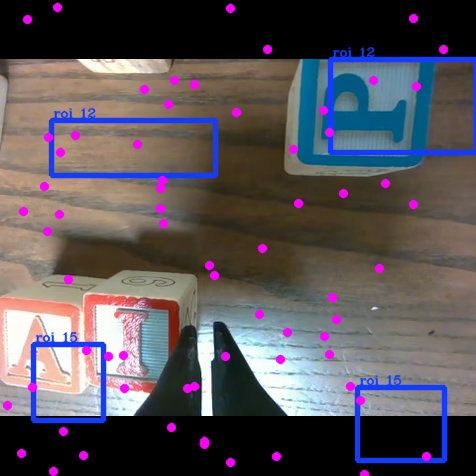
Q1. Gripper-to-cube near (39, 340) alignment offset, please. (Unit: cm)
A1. It needs 4.8 cm to the left and 0.2 cm up.

